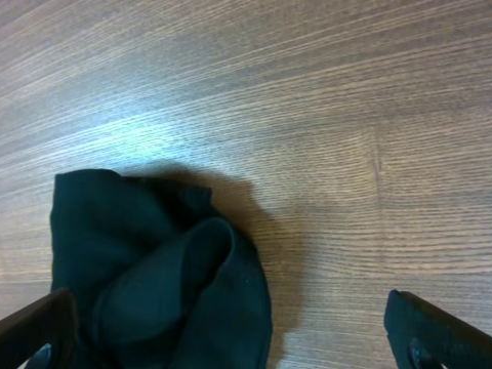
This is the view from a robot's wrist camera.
how far from the dark fabric at pixel (156, 264) are the gripper tips right now
Answer:
Roughly 149 mm
